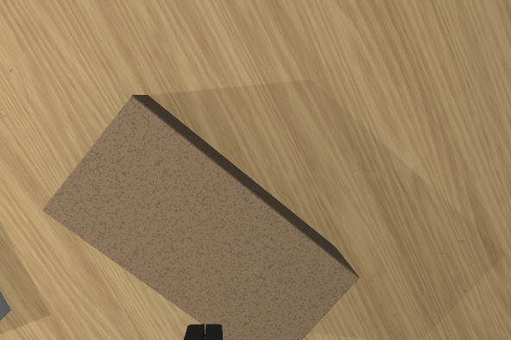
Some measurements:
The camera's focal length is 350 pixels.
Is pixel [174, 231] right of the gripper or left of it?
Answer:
left
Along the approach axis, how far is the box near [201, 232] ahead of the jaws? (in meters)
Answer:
0.070 meters
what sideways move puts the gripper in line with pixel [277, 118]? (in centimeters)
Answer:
4.4 centimeters right
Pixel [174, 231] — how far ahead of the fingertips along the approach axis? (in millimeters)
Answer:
69 millimeters
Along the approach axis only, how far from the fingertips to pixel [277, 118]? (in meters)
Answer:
0.117 meters
